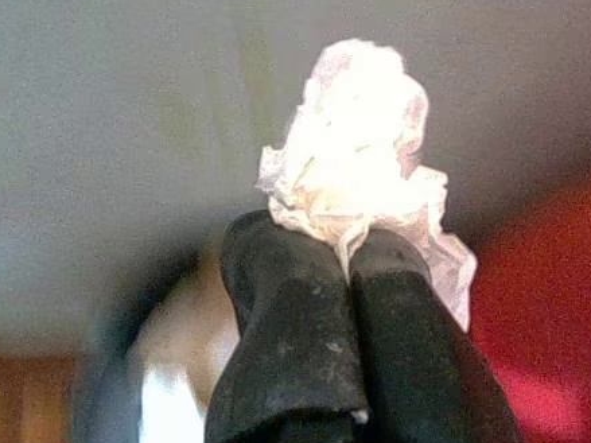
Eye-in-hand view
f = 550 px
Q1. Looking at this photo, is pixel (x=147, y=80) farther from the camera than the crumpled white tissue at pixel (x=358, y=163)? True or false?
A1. True.

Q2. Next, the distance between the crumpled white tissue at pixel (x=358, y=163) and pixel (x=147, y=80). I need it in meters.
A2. 0.250 meters.

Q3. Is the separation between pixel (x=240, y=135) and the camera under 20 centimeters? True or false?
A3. False.

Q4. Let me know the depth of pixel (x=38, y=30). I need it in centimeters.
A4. 27.8 centimeters.

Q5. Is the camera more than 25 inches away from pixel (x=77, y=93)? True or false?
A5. False.

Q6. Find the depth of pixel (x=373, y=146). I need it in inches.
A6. 3.8 inches.

